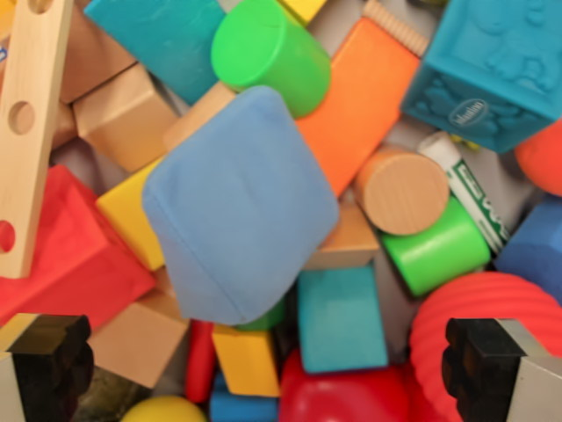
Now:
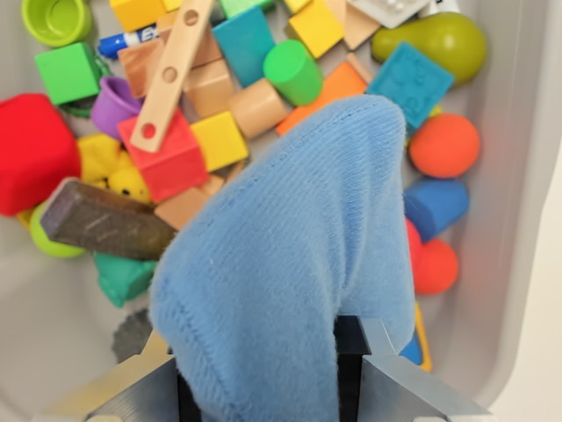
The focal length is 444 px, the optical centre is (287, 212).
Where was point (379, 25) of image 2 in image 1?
out of view
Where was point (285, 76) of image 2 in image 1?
[255, 70]
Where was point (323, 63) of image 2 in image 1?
[323, 30]
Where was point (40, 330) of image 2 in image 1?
out of view
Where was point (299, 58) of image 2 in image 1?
[275, 29]
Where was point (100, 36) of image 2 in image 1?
out of view
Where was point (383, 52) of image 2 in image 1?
out of view
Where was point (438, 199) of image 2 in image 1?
out of view
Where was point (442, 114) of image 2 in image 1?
out of view
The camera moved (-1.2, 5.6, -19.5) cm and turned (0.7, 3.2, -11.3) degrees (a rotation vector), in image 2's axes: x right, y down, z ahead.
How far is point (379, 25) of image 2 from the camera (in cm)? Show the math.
Match in image 1: out of view, so can't triangulate
Estimated depth ≈ 41.0 cm
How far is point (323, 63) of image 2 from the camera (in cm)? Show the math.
Match in image 1: (323, 30)
Lens distortion: small
Corrected for the turn = (323, 30) rotated by (-0.7, -3.2, 11.3) degrees = (332, 45)
Disparity in y = 45 - 63 = -18 px
Pixels from centre = 45 - 212 = -167 px
Depth = (focal length × move down - pixels from centre × move ahead) / disparity = (444 × 5.6 - (-167) × (-19.5)) / (-18) = (2486.4 - 3256.5) / (-18) = -770.1 / (-18) = 42.8 cm
